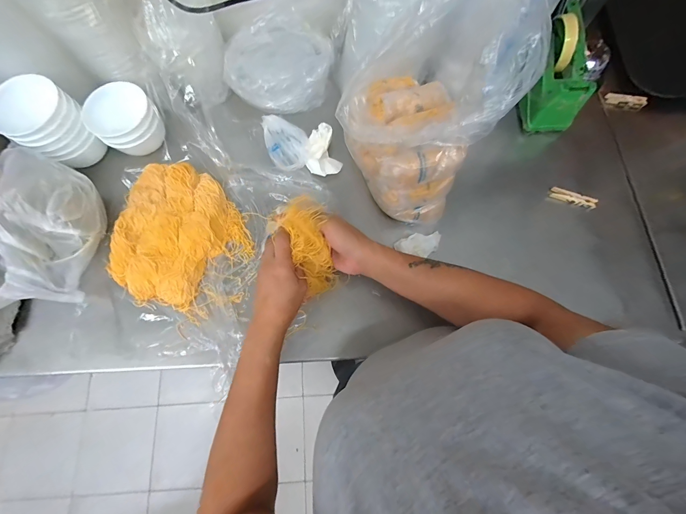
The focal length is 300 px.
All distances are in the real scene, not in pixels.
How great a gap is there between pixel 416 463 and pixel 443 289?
21.0 cm

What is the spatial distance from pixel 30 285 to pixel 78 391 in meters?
1.219

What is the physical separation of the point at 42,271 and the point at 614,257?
2.942 ft

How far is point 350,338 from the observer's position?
18.53 inches

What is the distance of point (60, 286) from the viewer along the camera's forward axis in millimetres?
474

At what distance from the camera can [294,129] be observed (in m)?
0.545

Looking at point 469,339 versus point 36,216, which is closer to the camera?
point 469,339

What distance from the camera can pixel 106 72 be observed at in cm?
51.4

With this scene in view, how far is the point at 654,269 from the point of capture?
0.475 meters

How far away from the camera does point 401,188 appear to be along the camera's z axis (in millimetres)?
420

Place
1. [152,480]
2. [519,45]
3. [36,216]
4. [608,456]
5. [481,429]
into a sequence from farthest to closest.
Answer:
[152,480] > [36,216] > [519,45] > [481,429] > [608,456]

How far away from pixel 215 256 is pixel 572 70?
67.4cm

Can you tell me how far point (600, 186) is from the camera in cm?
52.4

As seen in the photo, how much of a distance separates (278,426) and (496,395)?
1.244 m

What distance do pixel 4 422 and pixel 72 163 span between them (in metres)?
1.549

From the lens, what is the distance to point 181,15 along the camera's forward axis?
0.447 m

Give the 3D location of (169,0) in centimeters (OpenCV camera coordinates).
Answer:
(-23.9, -35.4, 41.5)

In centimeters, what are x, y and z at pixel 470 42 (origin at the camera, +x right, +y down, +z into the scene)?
(19.4, -32.7, 45.8)

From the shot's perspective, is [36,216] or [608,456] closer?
[608,456]

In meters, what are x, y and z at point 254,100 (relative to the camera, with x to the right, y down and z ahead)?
(-0.157, -0.278, 0.533)

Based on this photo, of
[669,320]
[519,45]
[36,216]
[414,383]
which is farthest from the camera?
[669,320]

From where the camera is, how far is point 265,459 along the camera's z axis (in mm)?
321
